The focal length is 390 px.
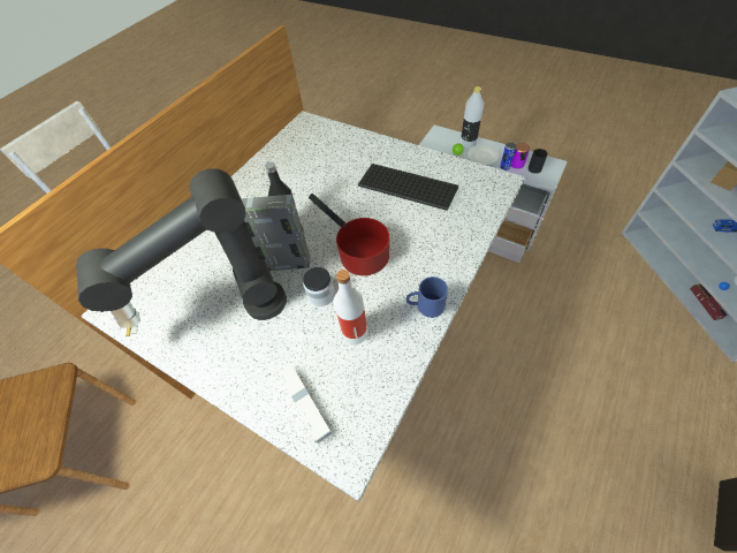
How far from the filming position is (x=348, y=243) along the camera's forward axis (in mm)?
1356

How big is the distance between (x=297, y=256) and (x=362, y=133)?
744 millimetres

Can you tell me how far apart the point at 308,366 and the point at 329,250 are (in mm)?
419

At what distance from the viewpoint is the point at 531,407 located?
1.810 metres

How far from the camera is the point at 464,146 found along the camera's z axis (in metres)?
2.143

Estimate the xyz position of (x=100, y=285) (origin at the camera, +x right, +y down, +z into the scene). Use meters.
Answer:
(-0.570, 0.018, 0.840)

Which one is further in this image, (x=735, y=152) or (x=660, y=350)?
(x=660, y=350)

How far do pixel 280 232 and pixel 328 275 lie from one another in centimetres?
19.2

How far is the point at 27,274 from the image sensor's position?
1.081 meters

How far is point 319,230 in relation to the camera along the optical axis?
1.404 metres

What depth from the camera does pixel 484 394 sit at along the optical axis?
1857mm

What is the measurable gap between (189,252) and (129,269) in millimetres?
534

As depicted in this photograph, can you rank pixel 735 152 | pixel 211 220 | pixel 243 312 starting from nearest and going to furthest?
1. pixel 211 220
2. pixel 243 312
3. pixel 735 152

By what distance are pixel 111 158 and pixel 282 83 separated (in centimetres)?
78.7

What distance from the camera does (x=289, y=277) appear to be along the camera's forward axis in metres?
1.298

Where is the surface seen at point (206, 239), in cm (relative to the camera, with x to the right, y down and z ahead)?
(-58.2, -13.5, 141.8)

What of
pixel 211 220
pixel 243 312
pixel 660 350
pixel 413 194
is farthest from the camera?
pixel 660 350

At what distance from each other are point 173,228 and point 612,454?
188.3 cm

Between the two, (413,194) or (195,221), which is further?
(413,194)

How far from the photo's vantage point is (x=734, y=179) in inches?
67.89

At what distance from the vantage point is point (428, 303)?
1.114m

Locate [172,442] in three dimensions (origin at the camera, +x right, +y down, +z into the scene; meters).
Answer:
(-0.910, 0.771, 1.827)
